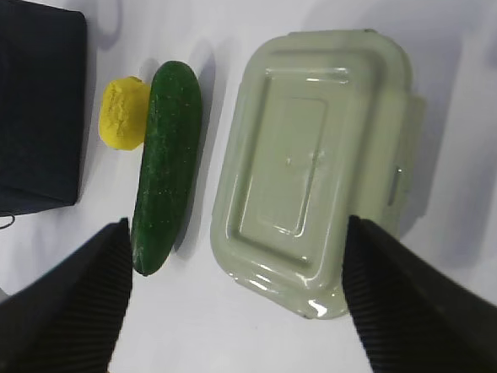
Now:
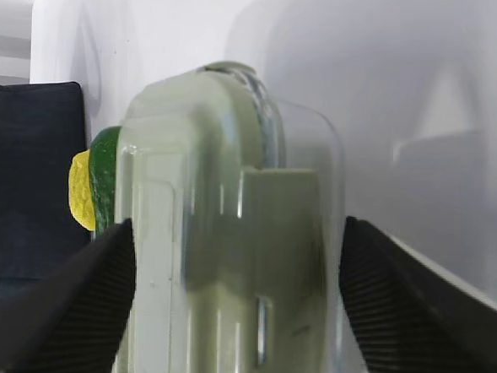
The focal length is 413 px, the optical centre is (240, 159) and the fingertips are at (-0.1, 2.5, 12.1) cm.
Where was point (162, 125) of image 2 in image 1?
[327, 61]
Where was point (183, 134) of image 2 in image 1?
[358, 68]
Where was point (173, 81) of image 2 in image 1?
[335, 34]
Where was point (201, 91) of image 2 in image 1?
[373, 43]
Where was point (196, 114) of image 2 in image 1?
[369, 56]
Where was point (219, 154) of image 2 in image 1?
[386, 82]
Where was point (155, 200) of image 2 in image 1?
[302, 111]
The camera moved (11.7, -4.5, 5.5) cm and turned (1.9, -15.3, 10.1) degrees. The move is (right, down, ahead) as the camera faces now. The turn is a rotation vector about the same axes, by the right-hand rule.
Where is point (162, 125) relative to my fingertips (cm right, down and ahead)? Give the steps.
Match in image 1: (327, 61)
Lens distortion: small
With the camera's turn undone = (327, 61) rotated by (-1.9, 15.3, -10.1) degrees = (430, 42)
Shift in x = 430 - 162 = 268 px
Pixels from centre = 430 - 240 = 190 px
Depth = (focal length · move right - pixels from centre · move ahead) / shift = (413 · 11.7 - 190 · 5.5) / 268 = (4832.1 - 1045) / 268 = 3787.1 / 268 = 14.1 cm
Right of the camera = (x - centre x) · depth / focal length = (162 - 240) · 14.1 / 413 = -2.7 cm
Down from the camera = (y - centre y) · depth / focal length = (125 - 159) · 14.1 / 413 = -1.2 cm
From the fingertips = (right, down, depth) - fingertips = (-2.7, -1.2, 14.1) - (-0.1, 2.5, 12.1) = (-2.6, -3.7, 2.0) cm
Would the fingertips close on that exact spot? no
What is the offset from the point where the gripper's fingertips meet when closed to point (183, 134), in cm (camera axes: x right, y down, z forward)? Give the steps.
Match in image 1: (358, 68)
Lens distortion: small
With the camera's turn undone = (358, 68) rotated by (-1.9, 15.3, -10.1) degrees = (469, 41)
Shift in x = 469 - 183 = 286 px
Pixels from centre = 469 - 240 = 229 px
Depth = (focal length · move right - pixels from centre · move ahead) / shift = (413 · 11.7 - 229 · 5.5) / 286 = (4832.1 - 1259.5) / 286 = 3572.6 / 286 = 12.5 cm
Right of the camera = (x - centre x) · depth / focal length = (183 - 240) · 12.5 / 413 = -1.7 cm
Down from the camera = (y - centre y) · depth / focal length = (134 - 159) · 12.5 / 413 = -0.8 cm
From the fingertips = (right, down, depth) - fingertips = (-1.7, -0.8, 12.5) - (-0.1, 2.5, 12.1) = (-1.6, -3.3, 0.4) cm
Would the fingertips close on that exact spot? no
